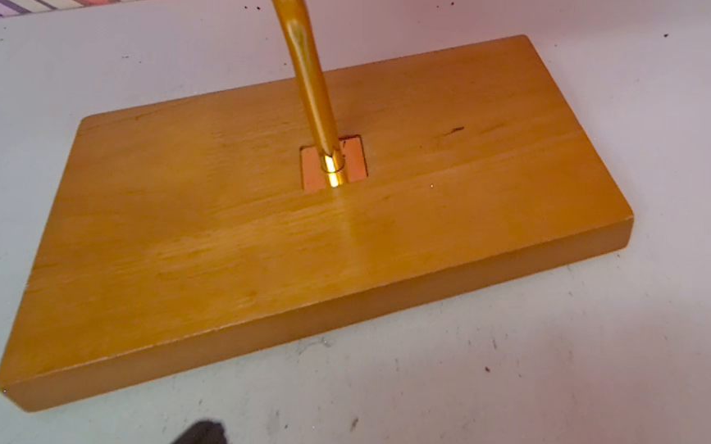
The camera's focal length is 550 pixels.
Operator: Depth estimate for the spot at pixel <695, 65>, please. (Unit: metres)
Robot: 0.258 m
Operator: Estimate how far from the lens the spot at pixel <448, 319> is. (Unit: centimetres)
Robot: 20.3 cm
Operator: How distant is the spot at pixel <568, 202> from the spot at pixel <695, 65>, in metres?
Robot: 0.137 m
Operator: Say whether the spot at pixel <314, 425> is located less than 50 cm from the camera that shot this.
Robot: Yes
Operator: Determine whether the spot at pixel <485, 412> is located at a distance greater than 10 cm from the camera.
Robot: Yes
